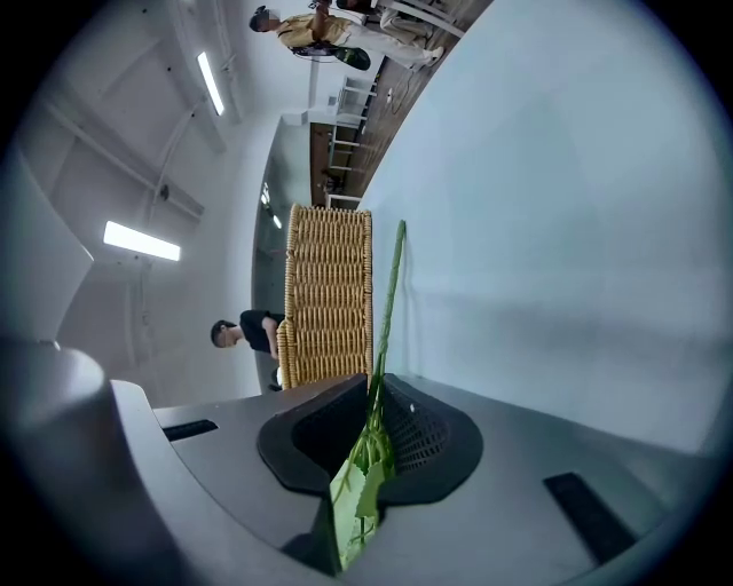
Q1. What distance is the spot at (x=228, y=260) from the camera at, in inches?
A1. 108.9

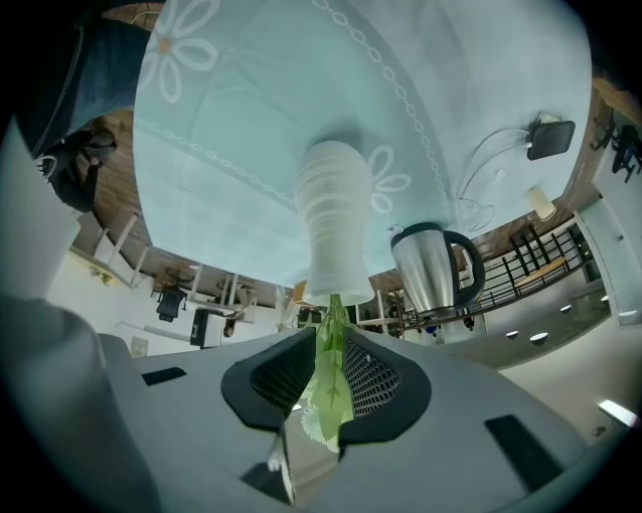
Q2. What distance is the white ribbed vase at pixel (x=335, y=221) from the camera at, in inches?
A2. 5.1

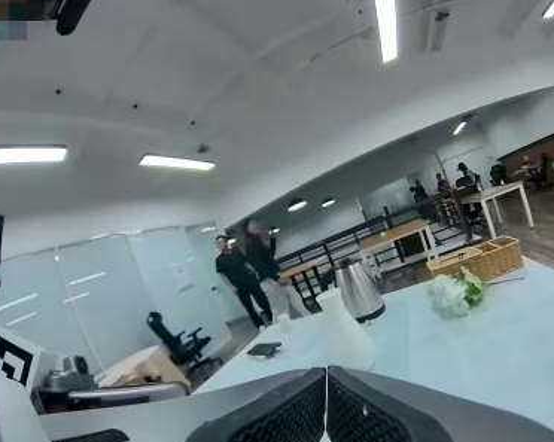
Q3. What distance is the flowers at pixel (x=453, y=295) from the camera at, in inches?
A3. 16.2

